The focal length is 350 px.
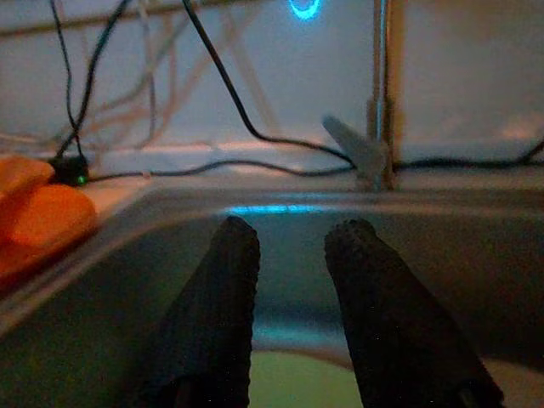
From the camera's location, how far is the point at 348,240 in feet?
0.303

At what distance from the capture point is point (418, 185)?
1.166 ft

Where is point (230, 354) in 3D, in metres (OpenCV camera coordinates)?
(-0.007, 0.028, 0.062)

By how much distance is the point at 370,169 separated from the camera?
1.079 ft

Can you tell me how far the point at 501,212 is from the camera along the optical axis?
297mm

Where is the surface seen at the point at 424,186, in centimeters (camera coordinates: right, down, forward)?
(16.0, -1.4, 35.2)

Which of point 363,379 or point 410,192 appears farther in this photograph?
point 410,192

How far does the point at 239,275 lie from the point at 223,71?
0.290 meters

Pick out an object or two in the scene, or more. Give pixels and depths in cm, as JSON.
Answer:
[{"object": "faucet", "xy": [378, 153], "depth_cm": 32.0}]

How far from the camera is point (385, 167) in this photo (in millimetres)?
347

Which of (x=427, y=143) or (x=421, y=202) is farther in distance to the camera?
(x=427, y=143)

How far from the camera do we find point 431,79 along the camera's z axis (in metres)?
0.355

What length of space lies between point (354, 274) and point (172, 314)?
4.2cm

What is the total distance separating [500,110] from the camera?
35.4cm

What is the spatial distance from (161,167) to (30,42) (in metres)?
0.232

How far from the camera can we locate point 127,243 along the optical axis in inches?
12.72

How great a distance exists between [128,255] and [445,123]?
0.358 metres

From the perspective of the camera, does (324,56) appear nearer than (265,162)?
Yes
